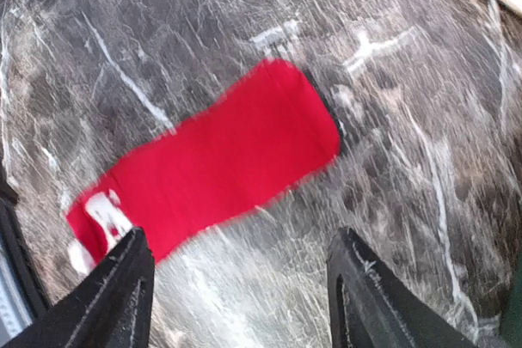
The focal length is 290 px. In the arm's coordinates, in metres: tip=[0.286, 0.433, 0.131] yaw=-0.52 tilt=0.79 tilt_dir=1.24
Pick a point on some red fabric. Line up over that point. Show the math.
Red fabric: at (269, 133)
Where the gripper would land: (276, 215)
Gap right in the picture ≈ -0.004 m
Gap up in the picture ≈ 0.054 m
Picture right, in the arm's axes = (cos(yaw), sin(yaw)) = (cos(-0.52), sin(-0.52)) = (0.868, -0.497)
Picture up, in the arm's axes = (-sin(yaw), cos(yaw)) = (0.497, 0.868)
Move = gap right × picture right + gap up × picture up = -0.004 × (0.868, -0.497) + 0.054 × (0.497, 0.868) = (0.023, 0.049) m
Target = tip + move = (0.286, 0.433) + (0.023, 0.049) = (0.309, 0.482) m
Distance to move = √(0.023² + 0.049²) = 0.054 m
Lined up already (within 0.02 m)? 0.054 ≥ 0.02, so no
